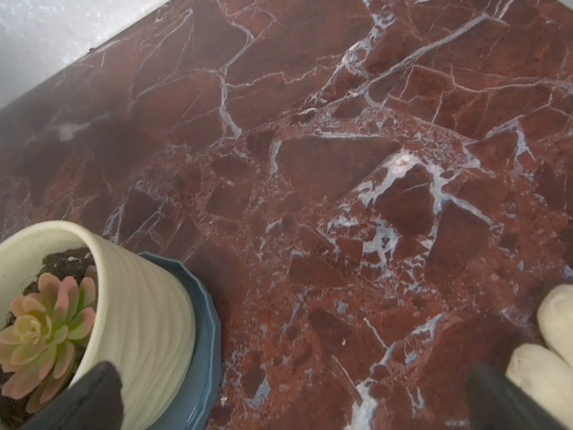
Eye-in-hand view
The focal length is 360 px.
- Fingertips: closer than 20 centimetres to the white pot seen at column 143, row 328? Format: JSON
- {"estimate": true}
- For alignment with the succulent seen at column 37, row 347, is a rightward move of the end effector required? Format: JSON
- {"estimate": false}
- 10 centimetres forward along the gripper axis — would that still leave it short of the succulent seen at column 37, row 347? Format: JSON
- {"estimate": false}
